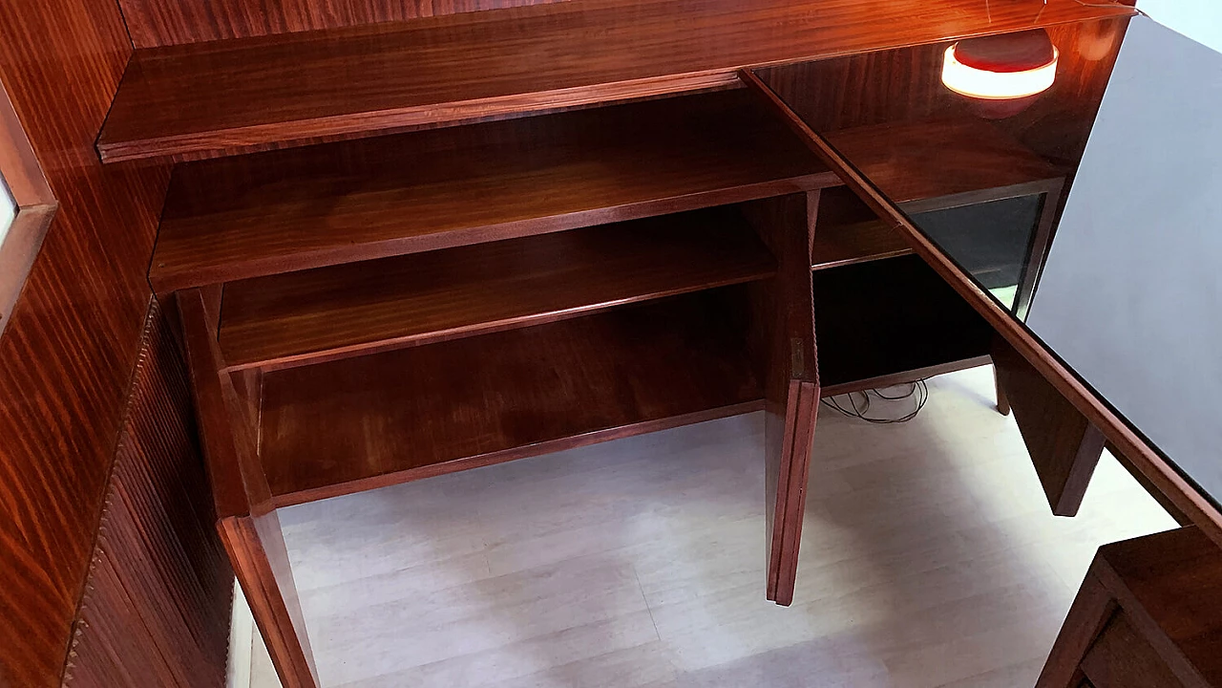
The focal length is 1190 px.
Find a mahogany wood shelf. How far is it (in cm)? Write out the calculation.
Location: (472, 187)
Edges: (159, 236), (799, 143)
Size in pixels = √((799 - 159)² + (236 - 143)²) = 647 px
Physical size ≈ 97.6 cm
Distance from the camera = focal length × physical size / size in pixels = 1190 × 97.6 / 647 = 179.5 cm
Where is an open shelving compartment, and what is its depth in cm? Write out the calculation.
Location: (492, 310)
Edges: (188, 364), (804, 247)
Size in pixels = √((804 - 188)² + (364 - 247)²) = 627 px
Physical size ≈ 100.6 cm
Distance from the camera = focal length × physical size / size in pixels = 1190 × 100.6 / 627 = 190.9 cm
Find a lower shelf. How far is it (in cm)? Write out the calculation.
Location: (502, 395)
Edges: (261, 449), (745, 347)
Size in pixels = √((745 - 261)² + (449 - 347)²) = 495 px
Physical size ≈ 86.0 cm
Distance from the camera = focal length × physical size / size in pixels = 1190 × 86.0 / 495 = 206.7 cm
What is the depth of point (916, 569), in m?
2.038
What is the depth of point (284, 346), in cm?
178.2
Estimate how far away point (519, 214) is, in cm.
170.6
